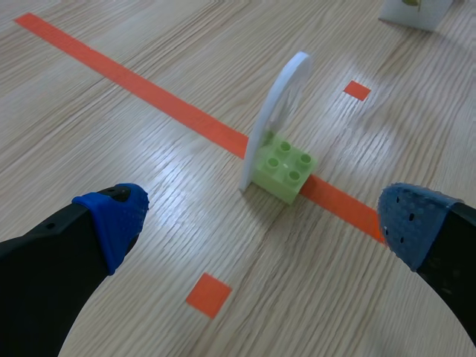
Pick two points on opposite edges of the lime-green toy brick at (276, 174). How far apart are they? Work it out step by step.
Real size: about 3.4 cm
Endpoints: (267, 190), (294, 147)
Apparent size = sqrt((294 - 267)^2 + (190 - 147)^2) = 51 px
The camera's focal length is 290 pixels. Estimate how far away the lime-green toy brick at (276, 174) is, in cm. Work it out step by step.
Distance = focal length * real size / apparent size = 290 * 3.4 / 51 = 19.3 cm
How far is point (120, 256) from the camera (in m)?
0.097
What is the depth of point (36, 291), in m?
0.067
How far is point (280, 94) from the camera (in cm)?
14.4
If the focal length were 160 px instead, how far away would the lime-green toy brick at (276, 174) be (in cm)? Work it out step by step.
Distance = focal length * real size / apparent size = 160 * 3.4 / 51 = 10.7 cm
